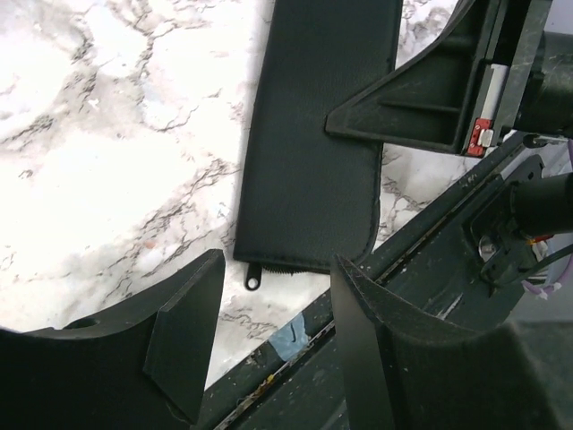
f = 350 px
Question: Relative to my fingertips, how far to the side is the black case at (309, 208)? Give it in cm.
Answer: 2.0 centimetres to the right

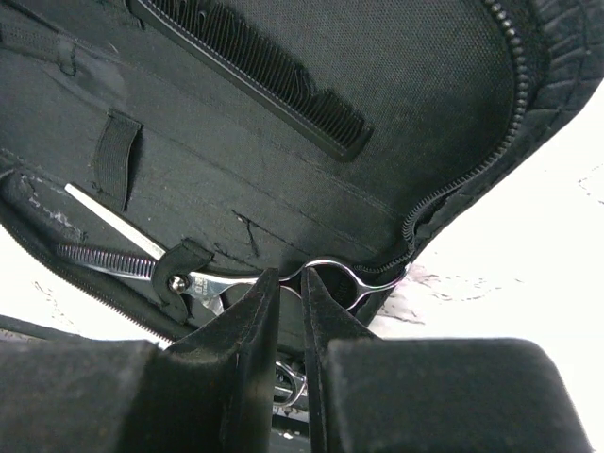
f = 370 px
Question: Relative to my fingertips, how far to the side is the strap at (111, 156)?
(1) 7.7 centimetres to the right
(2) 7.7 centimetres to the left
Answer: 2

